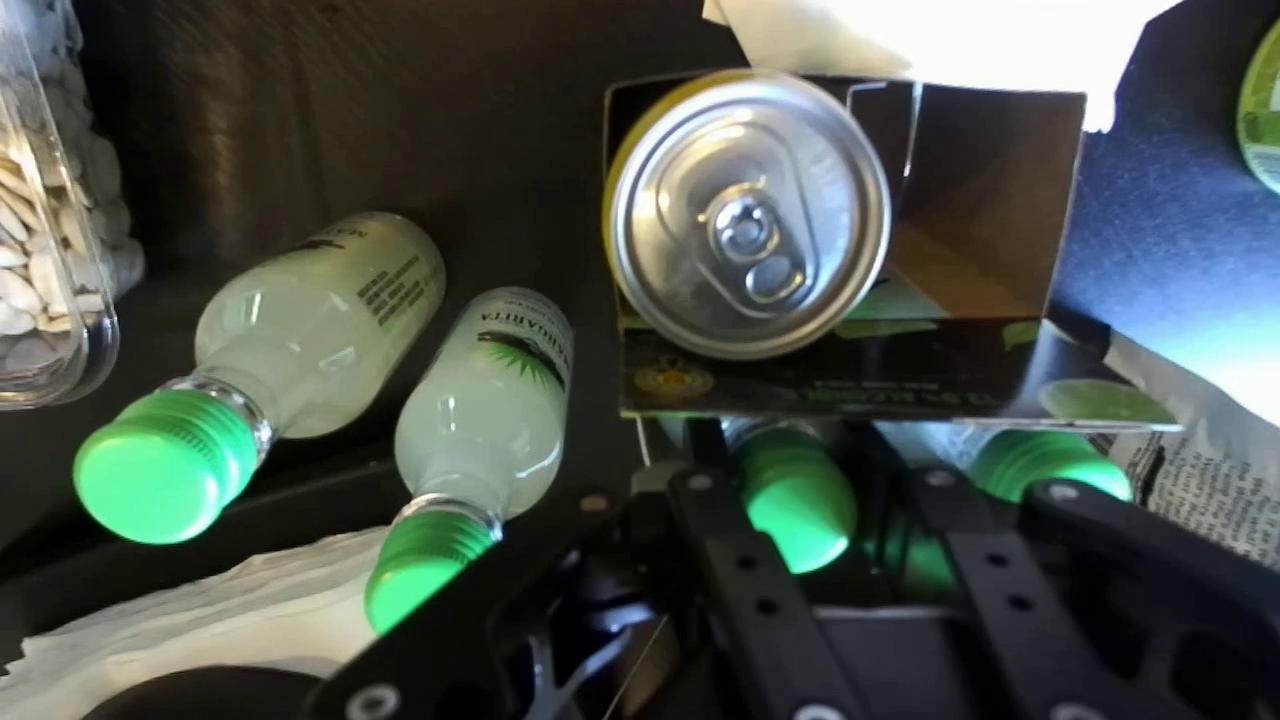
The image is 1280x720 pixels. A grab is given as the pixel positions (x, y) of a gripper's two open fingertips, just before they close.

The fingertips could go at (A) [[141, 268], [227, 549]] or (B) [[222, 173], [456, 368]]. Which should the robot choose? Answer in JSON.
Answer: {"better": "A", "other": "misses"}

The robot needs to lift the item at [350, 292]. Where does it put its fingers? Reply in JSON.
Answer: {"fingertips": [[118, 303], [353, 473]]}

